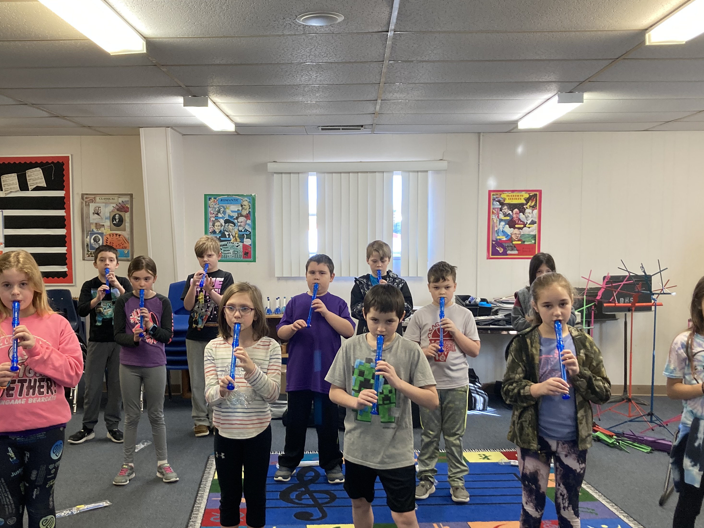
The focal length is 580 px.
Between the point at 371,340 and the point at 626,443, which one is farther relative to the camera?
the point at 626,443

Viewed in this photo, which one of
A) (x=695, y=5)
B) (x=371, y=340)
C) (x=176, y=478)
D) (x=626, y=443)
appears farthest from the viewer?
(x=626, y=443)

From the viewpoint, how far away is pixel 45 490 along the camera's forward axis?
216 cm

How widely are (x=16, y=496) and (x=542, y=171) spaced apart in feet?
17.2

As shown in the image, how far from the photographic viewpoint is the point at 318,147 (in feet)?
19.4

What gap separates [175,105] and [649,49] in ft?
10.6

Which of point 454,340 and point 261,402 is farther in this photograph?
point 454,340

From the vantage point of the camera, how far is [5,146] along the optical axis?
5789mm

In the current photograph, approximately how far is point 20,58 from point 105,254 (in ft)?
4.22

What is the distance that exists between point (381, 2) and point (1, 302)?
2.02m

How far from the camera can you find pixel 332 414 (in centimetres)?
334

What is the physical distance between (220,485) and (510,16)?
2.49 metres

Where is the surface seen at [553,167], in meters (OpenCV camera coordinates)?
(1.96, -0.94, 5.92)

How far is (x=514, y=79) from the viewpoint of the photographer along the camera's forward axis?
3.97 metres

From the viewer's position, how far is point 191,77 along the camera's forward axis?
12.4ft

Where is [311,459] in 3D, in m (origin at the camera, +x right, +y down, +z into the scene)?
(-0.28, 1.34, 3.90)

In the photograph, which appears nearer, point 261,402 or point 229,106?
point 261,402

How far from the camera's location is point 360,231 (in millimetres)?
5889

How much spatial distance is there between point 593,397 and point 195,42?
2.57 metres

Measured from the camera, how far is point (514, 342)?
2.36 meters

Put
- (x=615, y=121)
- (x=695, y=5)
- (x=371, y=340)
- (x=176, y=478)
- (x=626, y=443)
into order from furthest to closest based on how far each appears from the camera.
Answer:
1. (x=615, y=121)
2. (x=626, y=443)
3. (x=176, y=478)
4. (x=695, y=5)
5. (x=371, y=340)

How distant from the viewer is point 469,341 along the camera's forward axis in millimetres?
3194

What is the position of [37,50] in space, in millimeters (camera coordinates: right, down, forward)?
(-1713, -1161, 3155)
